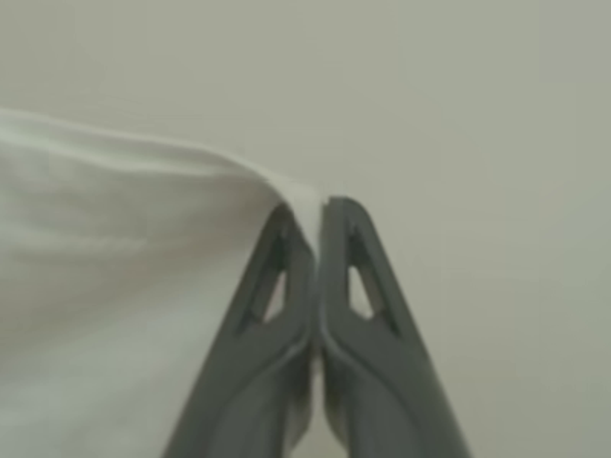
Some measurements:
Determine the distance from the spot at pixel (565, 284) to the spot at pixel (610, 230). Give it in cm. Number only. -> 3.0
Give the depth of the spot at pixel (547, 89) relative to the camera. Give it in cm. Number only. -> 30.5
Is the gap between the camera and the spot at pixel (601, 95) smaller than 20 centimeters? Write 1 for yes and 0 for no. -> 0
distance from camera to the spot at pixel (98, 91) (cm)? Number only. -> 33.1
Roughly how far is the spot at pixel (547, 89) from the spot at pixel (98, 91) in the actual scene (cm)? Number only. -> 19.2
Work out how far the spot at pixel (565, 284) is from the camera's viewpoint. Give it in cm. Number only. -> 32.5
